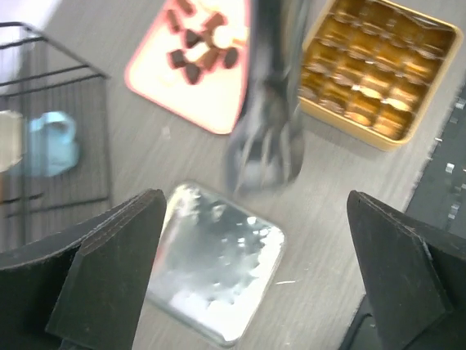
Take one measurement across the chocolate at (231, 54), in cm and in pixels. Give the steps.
Physical span ≈ 3.5 cm
Opposite edges: (228, 68), (233, 47)
Span in the image = √((233 − 228)² + (68 − 47)²) = 22 px
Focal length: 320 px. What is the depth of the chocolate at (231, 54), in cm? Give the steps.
Depth = focal length × physical span ÷ span in the image = 320 × 3.5 ÷ 22 = 50.9 cm
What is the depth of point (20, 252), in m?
0.076
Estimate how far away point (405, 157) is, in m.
0.458
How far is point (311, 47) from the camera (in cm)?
46.4
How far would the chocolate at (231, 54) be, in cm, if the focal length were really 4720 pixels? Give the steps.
Depth = focal length × physical span ÷ span in the image = 4720 × 3.5 ÷ 22 = 750.9 cm
